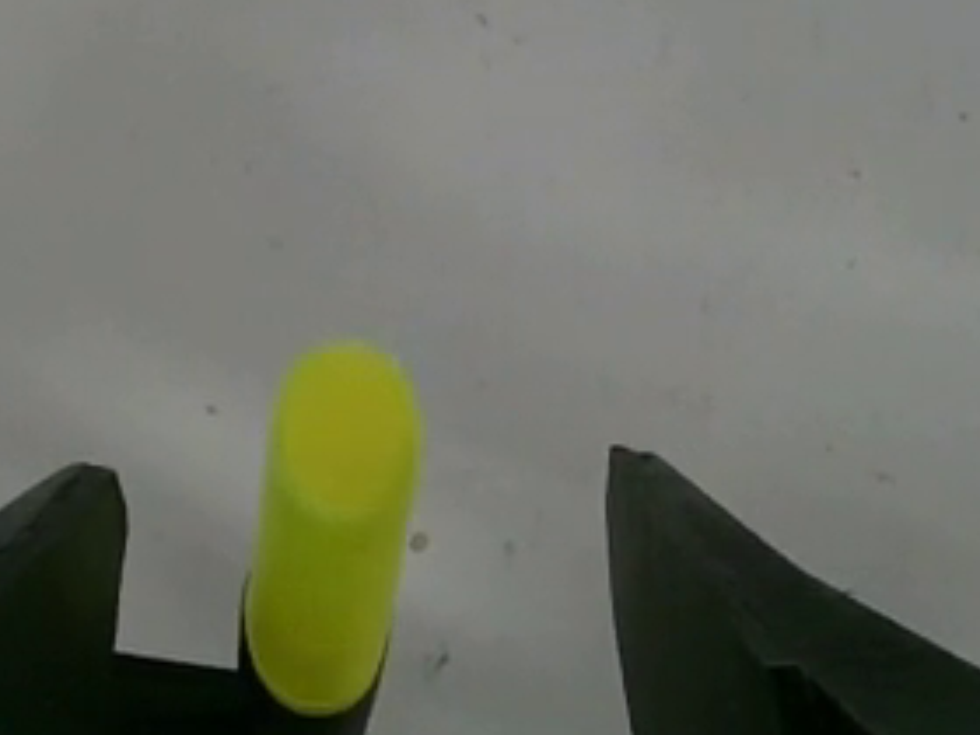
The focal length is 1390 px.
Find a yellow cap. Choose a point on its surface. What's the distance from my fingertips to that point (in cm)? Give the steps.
Where the fingertips would meet: at (364, 486), depth ≈ 14.9 cm
Yellow cap: at (348, 421), depth ≈ 14.0 cm
Forward = object depth − fingertip depth = 14.0 − 14.9 = -0.9 cm
Right of the fingertips ≈ -0.1 cm
Down from the fingertips ≈ -0.8 cm
Total distance = √(forward² + right² + down²) = √((-0.9)² + (-0.1)² + (-0.8)²) = 1.2 cm
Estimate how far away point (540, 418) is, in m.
0.29
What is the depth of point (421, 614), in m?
0.31
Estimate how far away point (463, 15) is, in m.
0.29
